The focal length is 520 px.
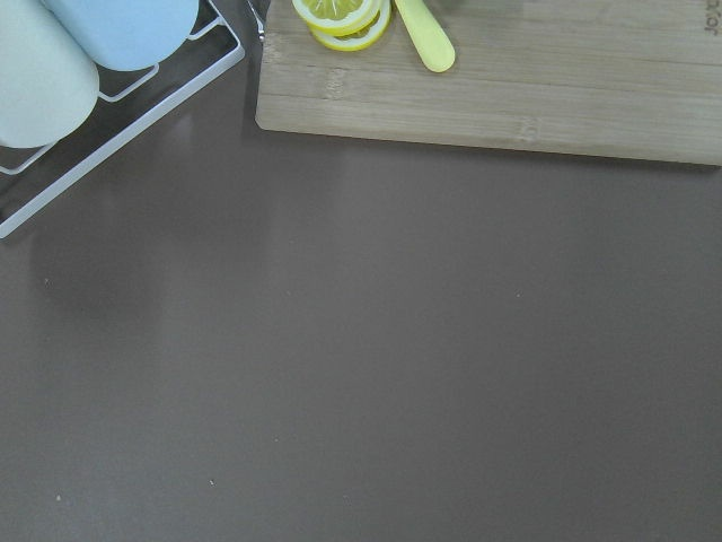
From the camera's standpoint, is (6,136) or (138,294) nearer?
(6,136)

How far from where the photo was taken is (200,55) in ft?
1.24

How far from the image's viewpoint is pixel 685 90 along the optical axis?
0.36 m

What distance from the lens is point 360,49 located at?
1.201 feet

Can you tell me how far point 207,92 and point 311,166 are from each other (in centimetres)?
9.5

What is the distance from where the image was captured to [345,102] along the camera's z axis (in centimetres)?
36.6

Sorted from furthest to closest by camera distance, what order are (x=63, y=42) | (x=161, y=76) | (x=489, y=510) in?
1. (x=161, y=76)
2. (x=489, y=510)
3. (x=63, y=42)

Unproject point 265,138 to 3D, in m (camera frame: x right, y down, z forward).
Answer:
(-0.069, -0.098, 0.378)

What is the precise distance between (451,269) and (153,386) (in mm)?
225

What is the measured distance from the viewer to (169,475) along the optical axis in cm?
36.5

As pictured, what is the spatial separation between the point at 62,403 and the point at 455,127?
1.106ft

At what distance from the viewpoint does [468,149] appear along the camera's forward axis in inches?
14.64

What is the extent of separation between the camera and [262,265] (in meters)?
0.37

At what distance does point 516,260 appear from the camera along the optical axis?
36.6 centimetres

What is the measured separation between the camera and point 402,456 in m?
0.36

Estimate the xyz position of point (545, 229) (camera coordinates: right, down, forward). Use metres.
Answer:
(0.128, -0.031, 0.366)

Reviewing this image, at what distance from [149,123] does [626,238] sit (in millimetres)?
349

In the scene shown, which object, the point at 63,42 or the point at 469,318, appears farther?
the point at 469,318

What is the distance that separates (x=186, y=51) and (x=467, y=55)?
0.20 metres

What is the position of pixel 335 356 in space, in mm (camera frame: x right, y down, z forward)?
(-18, 57, 366)

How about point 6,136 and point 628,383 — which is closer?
point 6,136

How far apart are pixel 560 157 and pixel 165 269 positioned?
0.29m

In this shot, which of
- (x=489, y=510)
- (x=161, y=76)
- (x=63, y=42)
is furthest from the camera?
(x=161, y=76)
